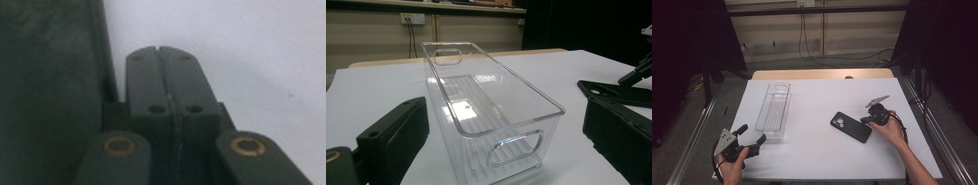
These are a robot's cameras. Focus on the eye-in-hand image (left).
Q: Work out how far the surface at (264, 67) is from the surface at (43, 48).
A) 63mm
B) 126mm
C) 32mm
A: A
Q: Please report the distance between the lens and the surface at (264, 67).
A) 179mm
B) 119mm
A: B
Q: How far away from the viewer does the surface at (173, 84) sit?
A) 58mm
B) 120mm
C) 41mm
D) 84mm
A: D
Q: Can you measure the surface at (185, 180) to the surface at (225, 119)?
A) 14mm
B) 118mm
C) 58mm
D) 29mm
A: A
